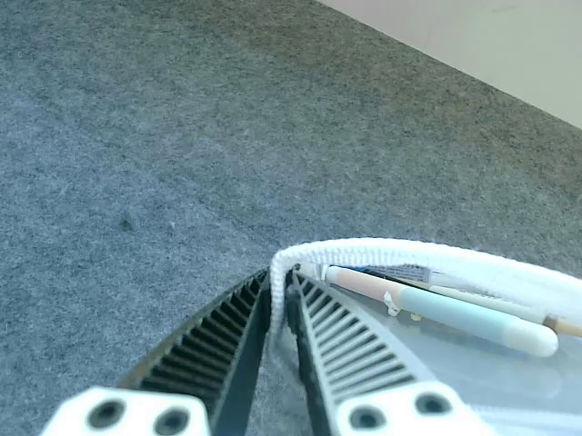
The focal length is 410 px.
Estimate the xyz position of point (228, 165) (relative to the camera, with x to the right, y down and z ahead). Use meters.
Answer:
(-0.060, -0.039, 0.355)

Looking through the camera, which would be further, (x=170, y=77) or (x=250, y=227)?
(x=170, y=77)

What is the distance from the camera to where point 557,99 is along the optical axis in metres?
0.43

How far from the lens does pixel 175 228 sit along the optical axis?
313 millimetres

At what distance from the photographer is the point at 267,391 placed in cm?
26.3

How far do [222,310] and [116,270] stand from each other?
0.684 feet

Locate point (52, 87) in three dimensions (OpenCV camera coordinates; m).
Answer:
(-0.222, -0.111, 0.372)

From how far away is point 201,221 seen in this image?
0.32 metres

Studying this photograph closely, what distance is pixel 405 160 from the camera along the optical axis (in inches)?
15.49

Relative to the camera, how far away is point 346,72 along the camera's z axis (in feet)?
1.48

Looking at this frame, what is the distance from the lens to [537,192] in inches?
15.70

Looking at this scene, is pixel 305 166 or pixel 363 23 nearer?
pixel 305 166

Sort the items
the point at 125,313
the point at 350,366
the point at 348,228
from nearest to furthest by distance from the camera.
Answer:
the point at 350,366 < the point at 125,313 < the point at 348,228

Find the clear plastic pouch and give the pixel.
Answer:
(436, 260)

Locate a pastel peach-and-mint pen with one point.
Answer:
(455, 312)

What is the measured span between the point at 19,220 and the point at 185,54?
22.8cm

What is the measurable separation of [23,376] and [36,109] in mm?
226

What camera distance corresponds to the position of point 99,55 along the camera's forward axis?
1.324 ft

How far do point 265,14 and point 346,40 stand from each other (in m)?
0.10
